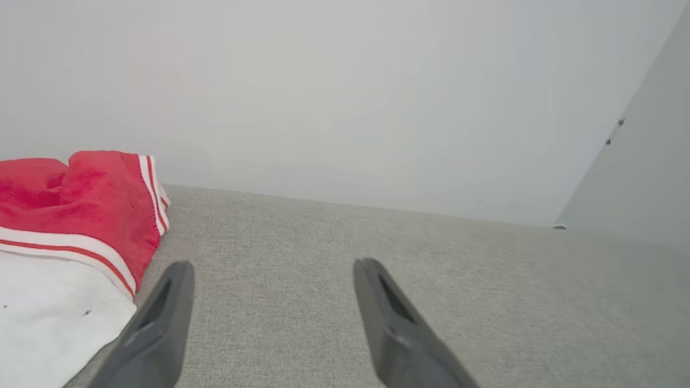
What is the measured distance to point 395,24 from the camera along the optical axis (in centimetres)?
57.0

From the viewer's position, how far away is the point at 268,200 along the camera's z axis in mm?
439

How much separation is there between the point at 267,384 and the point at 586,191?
76.9 centimetres

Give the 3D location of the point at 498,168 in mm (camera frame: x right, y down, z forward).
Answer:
(258, -43, 739)

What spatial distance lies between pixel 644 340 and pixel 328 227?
28.9 cm

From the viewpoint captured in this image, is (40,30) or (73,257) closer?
(73,257)

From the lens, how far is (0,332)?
0.666 ft

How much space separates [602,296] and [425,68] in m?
0.364

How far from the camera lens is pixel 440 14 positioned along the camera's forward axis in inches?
22.82

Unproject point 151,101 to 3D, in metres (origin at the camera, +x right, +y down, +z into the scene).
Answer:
(-0.268, -0.131, 0.532)

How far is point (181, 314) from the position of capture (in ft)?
0.279

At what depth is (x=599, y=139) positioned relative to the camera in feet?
2.505

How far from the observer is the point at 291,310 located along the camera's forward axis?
0.973ft

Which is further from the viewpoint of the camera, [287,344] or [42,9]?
[42,9]

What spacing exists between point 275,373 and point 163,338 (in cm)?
19.0

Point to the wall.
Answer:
(278, 51)

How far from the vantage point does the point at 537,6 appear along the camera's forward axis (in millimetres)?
611

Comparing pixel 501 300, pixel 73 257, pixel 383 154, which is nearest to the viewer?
pixel 73 257
